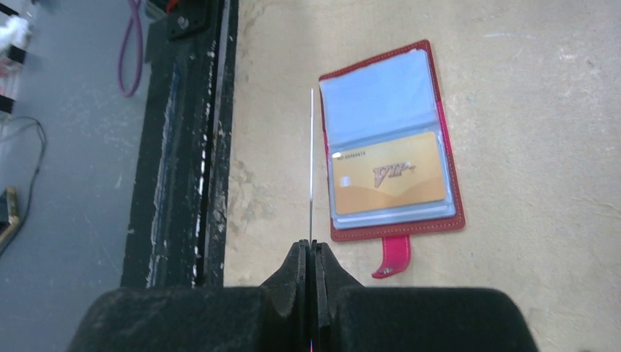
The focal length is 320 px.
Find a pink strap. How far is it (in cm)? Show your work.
Position in the image: (395, 245)
Edges: (391, 237), (391, 275)
Size in pixels = 275 − 237 = 38 px
Real size ≈ 2.9 cm
Distance from the camera = focal length × real size ÷ size in pixels = 320 × 2.9 ÷ 38 = 24.4 cm
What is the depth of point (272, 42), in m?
0.355
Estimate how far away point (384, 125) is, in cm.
26.3
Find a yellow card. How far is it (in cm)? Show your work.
Position in the image: (387, 175)
Edges: (335, 182), (440, 164)
Size in pixels = √((440 − 335)² + (182 − 164)²) = 107 px
Real size ≈ 8.4 cm
Distance from the camera = focal length × real size ÷ size in pixels = 320 × 8.4 ÷ 107 = 25.1 cm
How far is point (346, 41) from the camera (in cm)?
31.0
